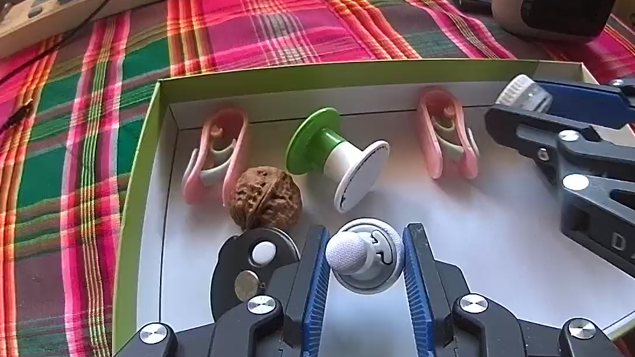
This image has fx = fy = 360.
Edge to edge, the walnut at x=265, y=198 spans 1.1 inches.
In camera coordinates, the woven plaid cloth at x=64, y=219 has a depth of 5.2 inches.
